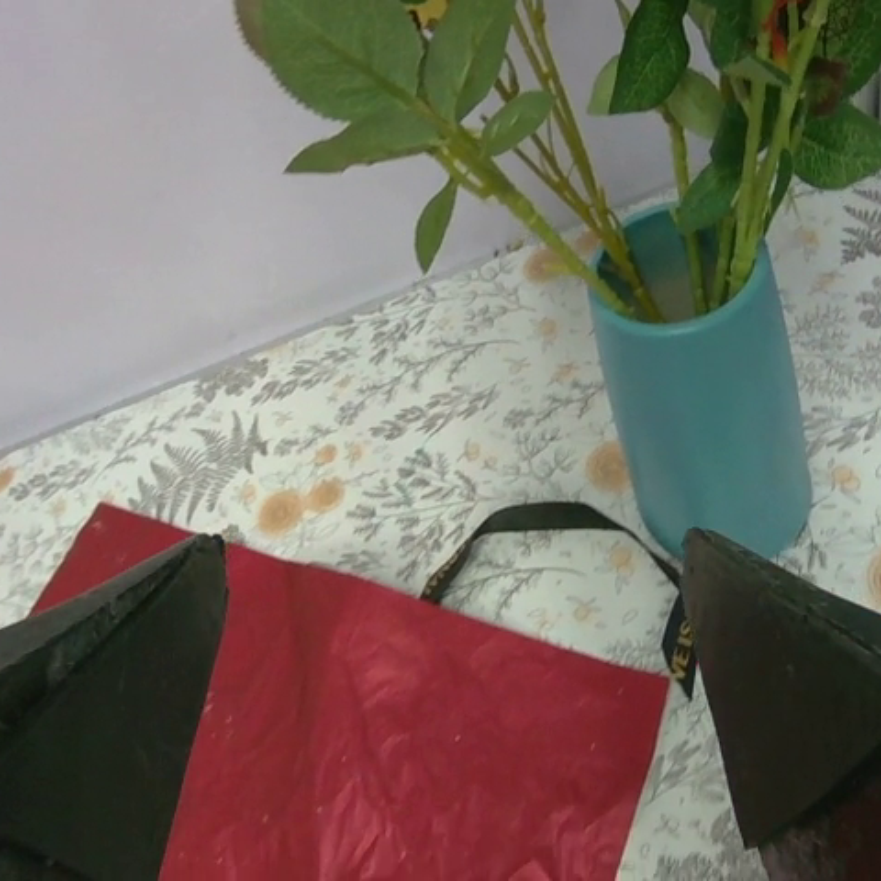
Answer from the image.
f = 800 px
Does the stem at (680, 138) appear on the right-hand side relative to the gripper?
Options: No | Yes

Yes

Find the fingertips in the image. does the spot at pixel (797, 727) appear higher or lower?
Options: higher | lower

lower

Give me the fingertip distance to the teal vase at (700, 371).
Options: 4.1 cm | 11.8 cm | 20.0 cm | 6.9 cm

20.0 cm

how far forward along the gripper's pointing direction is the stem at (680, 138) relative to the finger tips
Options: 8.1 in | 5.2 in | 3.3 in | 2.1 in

8.1 in

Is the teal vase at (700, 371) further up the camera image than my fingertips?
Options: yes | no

yes

